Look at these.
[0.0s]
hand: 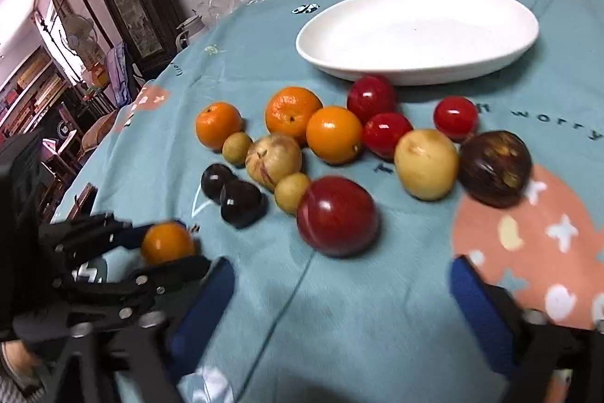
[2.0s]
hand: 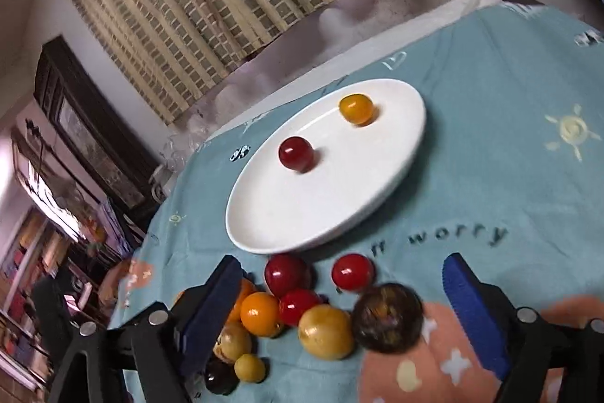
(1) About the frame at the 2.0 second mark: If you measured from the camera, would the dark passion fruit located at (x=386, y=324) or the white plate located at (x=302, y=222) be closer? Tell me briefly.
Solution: The dark passion fruit, it seems.
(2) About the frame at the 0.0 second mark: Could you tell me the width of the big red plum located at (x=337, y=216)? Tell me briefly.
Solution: Roughly 4.3 centimetres.
